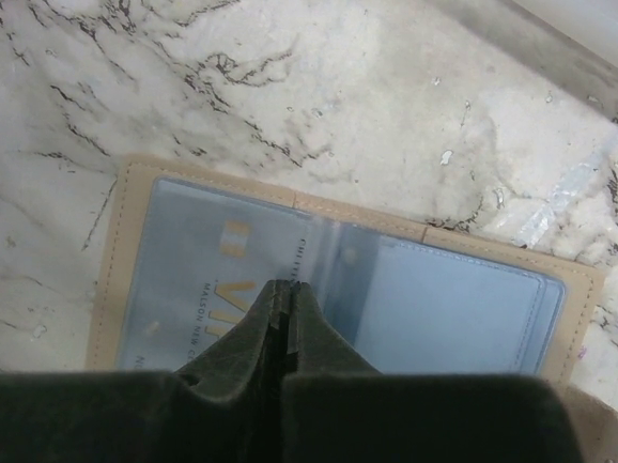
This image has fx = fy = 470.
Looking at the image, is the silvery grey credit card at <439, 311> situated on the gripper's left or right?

Right

